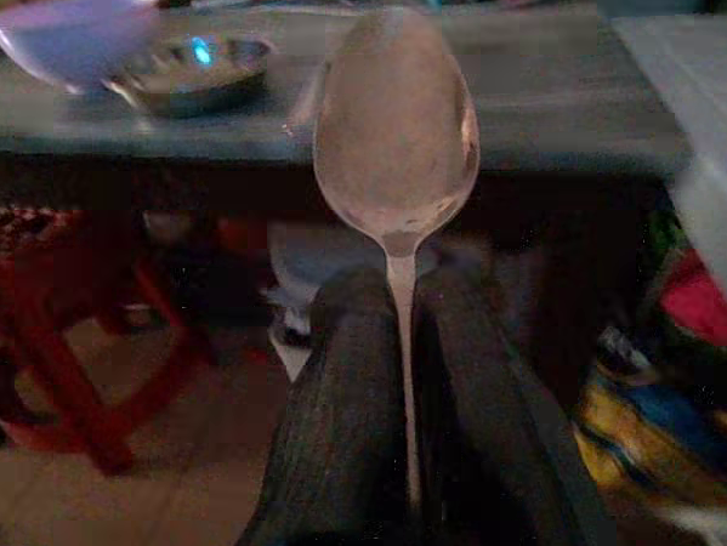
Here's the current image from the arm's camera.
Query: In this picture, how far from the camera is the point at x=436, y=51?
Result: 4.9 inches
Query: From this vantage point, how far off is the point at x=357, y=388?
Result: 2.5 inches
Query: How far from the camera would you say the point at x=351, y=391 is?
Result: 2.5 inches
Query: Not the pixel distance, the real one: how far is the point at x=492, y=382 from the point at x=323, y=183?
Result: 3.0 inches
